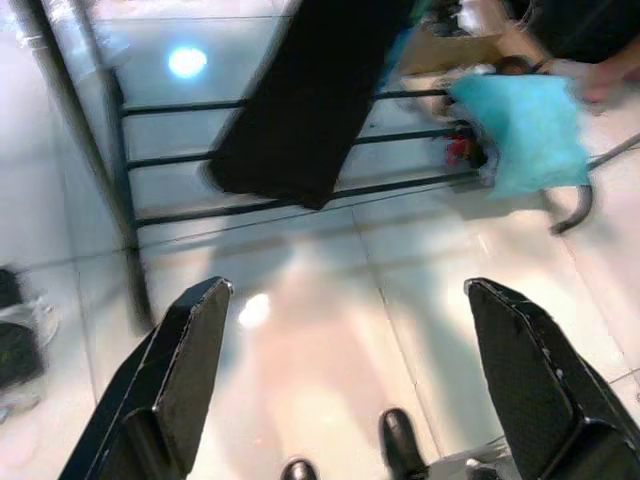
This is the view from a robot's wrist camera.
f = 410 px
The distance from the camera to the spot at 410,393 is 77.6 centimetres.
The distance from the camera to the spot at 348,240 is 86.2 centimetres.
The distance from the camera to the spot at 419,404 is 77.2 centimetres.
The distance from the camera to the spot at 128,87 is 87.8 centimetres.
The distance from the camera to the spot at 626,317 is 97.0 centimetres.
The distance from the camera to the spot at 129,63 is 90.0 centimetres.
